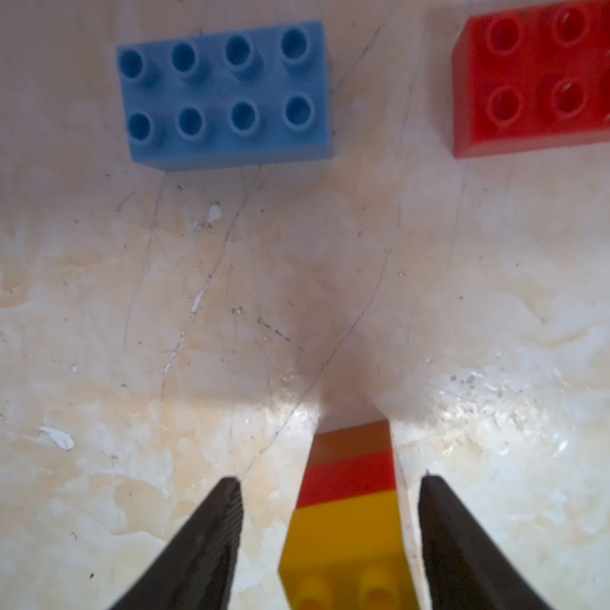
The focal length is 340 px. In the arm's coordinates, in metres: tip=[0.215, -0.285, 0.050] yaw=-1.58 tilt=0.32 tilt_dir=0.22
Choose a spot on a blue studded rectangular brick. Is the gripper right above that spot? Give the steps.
Blue studded rectangular brick: at (226, 96)
Where the gripper would land: (328, 495)
Gap right in the image ≈ -0.032 m
Gap up in the image ≈ 0.105 m
Image right, in the arm's axes = (cos(yaw), sin(yaw)) = (cos(-1.58), sin(-1.58)) = (-0.009, -1.000)
Image up, in the arm's axes = (-sin(yaw), cos(yaw)) = (1.000, -0.009)
Move = gap right × image right + gap up × image up = -0.032 × (-0.009, -1.000) + 0.105 × (1.000, -0.009) = (0.105, 0.031) m
Goal = tip + move = (0.215, -0.285) + (0.105, 0.031) = (0.320, -0.254) m
Length of the move = √(0.105² + 0.031²) = 0.109 m
Lined up (within 0.02 m)? 0.109 ≥ 0.02, so no
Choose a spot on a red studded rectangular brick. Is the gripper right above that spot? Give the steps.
Red studded rectangular brick: at (599, 70)
Where the gripper would land: (328, 495)
Gap right in the image ≈ 0.072 m
Gap up in the image ≈ 0.108 m
Image right, in the arm's axes = (cos(yaw), sin(yaw)) = (cos(-1.58), sin(-1.58)) = (-0.009, -1.000)
Image up, in the arm's axes = (-sin(yaw), cos(yaw)) = (1.000, -0.009)
Move = gap right × image right + gap up × image up = 0.072 × (-0.009, -1.000) + 0.108 × (1.000, -0.009) = (0.107, -0.073) m
Goal = tip + move = (0.215, -0.285) + (0.107, -0.073) = (0.322, -0.358) m
Length of the move = √(0.107² + (-0.073)²) = 0.130 m
Lined up (within 0.02 m)? 0.130 ≥ 0.02, so no
